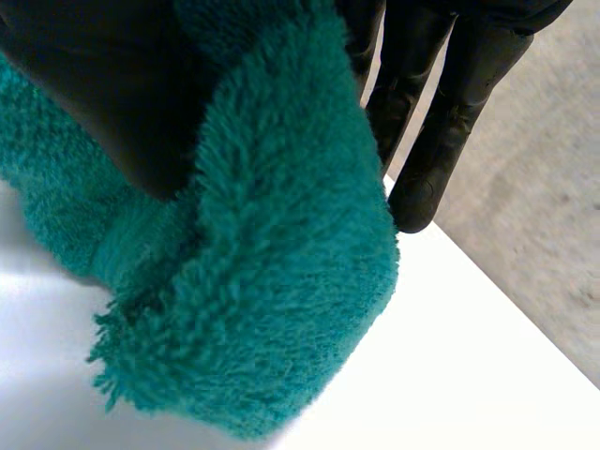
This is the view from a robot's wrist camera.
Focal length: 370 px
Question: If I'm looking through this camera, how far away is the surface at (545,150)? Tell me briefly.
Answer: I'd say 52.6 cm.

Question: How far apart are the surface at (413,427) and the surface at (380,361) in real space, point to point? Tell me briefly.
Answer: 3.7 cm or so.

Question: how much further is the surface at (537,254) than the surface at (478,412) from the cam
Tell me briefly.
Answer: That's about 28.9 cm.

Question: How far off is the surface at (380,361) from whoever took this picture? Tell me briefly.
Answer: Close to 21.1 cm.

Question: What's the z-distance of the surface at (567,99) from the camera? Tell me briefly.
Answer: 51.3 cm.

Question: Could you estimate how far the surface at (413,427) is from the camera? Tell me briefly.
Answer: About 18.6 cm from the camera.

Question: How far from the camera would you say the surface at (583,203) is? Tell me briefly.
Answer: Estimated at 49.4 cm.

Question: need distance the surface at (537,254) to the surface at (583,203)
Tell me briefly.
Answer: Looks like 8.8 cm.

